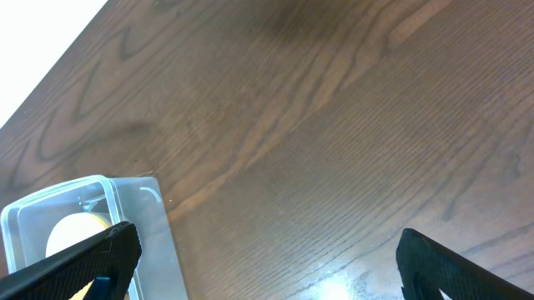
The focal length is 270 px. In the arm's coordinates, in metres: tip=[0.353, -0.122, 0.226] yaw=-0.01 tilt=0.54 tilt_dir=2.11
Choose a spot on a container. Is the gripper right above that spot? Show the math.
Container: pixel (121, 198)
Where the gripper would land: (325, 183)
Gap right in the image ≈ -0.219 m
Gap up in the image ≈ -0.017 m
Image right, in the arm's axes = (cos(yaw), sin(yaw)) = (cos(-0.01), sin(-0.01)) = (1.000, -0.010)
Image up, in the arm's axes = (-sin(yaw), cos(yaw)) = (0.010, 1.000)
Move = gap right × image right + gap up × image up = -0.219 × (1.000, -0.010) + (-0.017) × (0.010, 1.000) = (-0.219, -0.015) m
New position = tip + move = (0.353, -0.122) + (-0.219, -0.015) = (0.134, -0.137) m
Distance to move = √((-0.219)² + (-0.015)²) = 0.220 m
Lined up (within 0.02 m)? 0.220 ≥ 0.02, so no
